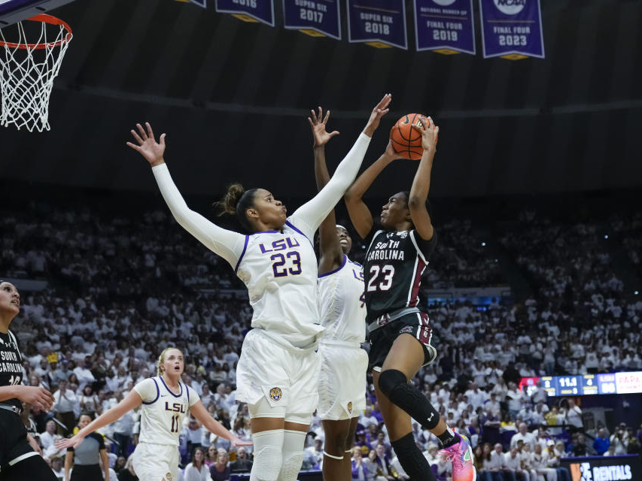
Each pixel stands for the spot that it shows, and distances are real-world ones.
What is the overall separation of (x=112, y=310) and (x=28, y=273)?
2.85 meters

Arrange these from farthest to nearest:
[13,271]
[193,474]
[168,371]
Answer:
[13,271]
[193,474]
[168,371]

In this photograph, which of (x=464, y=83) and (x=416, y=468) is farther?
(x=464, y=83)

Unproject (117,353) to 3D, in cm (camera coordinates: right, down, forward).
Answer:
(-417, 232, 1624)

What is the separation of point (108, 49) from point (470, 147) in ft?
41.4

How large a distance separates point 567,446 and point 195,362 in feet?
28.0

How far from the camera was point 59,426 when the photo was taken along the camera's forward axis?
12.8 metres

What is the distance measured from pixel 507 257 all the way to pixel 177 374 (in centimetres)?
2217

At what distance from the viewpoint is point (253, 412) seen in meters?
4.57

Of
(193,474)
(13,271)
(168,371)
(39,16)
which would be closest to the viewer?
(168,371)

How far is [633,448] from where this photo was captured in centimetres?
1688

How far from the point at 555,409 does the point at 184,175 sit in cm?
1456

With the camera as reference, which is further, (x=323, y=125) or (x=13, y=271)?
(x=13, y=271)

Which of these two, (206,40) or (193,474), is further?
(206,40)

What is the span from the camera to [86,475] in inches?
388

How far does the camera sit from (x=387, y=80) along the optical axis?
25.1m

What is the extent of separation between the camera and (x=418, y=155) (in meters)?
5.98

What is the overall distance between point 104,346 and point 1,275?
4.84 m

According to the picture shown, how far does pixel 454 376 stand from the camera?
2037 cm

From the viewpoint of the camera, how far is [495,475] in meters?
14.4

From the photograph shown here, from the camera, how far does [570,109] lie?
1032 inches

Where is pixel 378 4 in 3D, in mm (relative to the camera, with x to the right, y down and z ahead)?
(1293, -5286, 17755)

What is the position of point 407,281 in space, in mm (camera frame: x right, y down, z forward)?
(632, 299, 5807)
